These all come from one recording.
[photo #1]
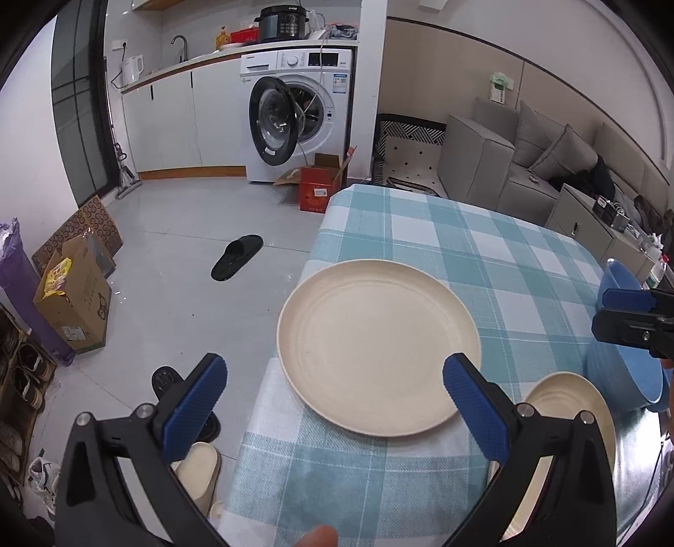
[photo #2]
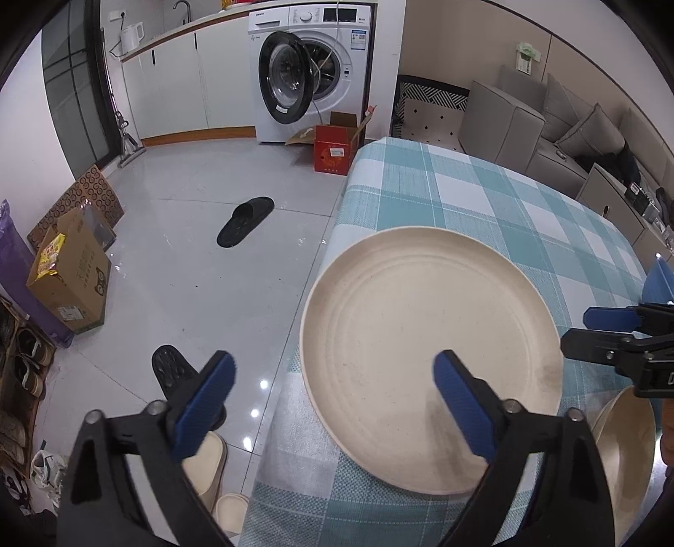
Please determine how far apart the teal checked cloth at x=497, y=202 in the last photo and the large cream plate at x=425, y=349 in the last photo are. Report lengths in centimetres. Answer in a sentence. I get 26.2 cm.
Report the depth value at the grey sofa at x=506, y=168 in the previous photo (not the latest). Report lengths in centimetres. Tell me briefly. Depth: 97.5 cm.
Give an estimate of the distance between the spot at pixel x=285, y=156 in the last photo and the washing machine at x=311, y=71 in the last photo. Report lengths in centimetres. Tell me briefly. Roughly 54.7 cm in a straight line.
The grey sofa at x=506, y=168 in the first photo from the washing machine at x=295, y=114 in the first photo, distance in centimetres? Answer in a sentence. That's roughly 101.2 cm.
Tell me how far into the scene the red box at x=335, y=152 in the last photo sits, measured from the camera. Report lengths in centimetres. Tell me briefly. Looks like 103.3 cm.
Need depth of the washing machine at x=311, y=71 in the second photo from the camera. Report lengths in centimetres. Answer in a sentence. The camera is 74.3 cm from the washing machine at x=311, y=71 in the second photo.
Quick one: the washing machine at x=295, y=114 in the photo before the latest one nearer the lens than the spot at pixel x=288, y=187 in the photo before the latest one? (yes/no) yes
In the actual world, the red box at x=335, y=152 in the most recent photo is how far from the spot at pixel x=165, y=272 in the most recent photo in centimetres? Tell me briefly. Around 83.7 cm.
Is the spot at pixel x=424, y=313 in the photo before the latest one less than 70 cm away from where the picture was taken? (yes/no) yes
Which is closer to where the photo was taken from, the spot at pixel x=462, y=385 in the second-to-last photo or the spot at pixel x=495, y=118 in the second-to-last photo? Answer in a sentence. It's the spot at pixel x=462, y=385 in the second-to-last photo.
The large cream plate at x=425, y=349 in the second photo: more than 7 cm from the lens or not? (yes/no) yes
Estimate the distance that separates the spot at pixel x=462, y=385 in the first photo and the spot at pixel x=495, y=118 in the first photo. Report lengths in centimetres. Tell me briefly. 195.2 cm or so.
